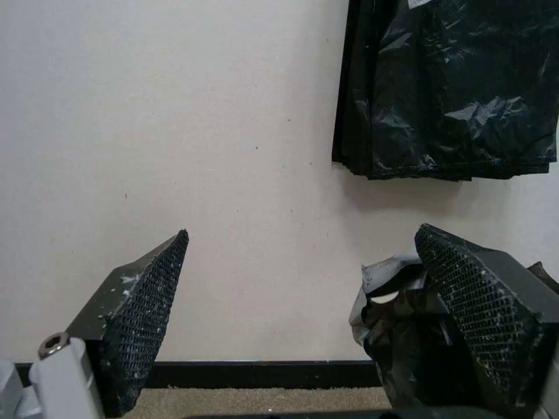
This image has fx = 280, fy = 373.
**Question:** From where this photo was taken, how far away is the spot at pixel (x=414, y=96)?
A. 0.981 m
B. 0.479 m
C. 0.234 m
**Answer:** B

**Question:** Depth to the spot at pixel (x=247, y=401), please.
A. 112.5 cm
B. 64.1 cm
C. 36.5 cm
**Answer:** B

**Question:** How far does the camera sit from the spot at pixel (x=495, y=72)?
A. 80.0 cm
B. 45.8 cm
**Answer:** B

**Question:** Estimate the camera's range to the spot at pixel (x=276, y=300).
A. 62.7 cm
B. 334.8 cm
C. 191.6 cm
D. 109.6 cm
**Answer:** A

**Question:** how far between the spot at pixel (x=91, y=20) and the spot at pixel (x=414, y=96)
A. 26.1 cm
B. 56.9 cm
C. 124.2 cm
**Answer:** B

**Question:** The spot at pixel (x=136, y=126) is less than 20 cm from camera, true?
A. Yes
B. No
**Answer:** B

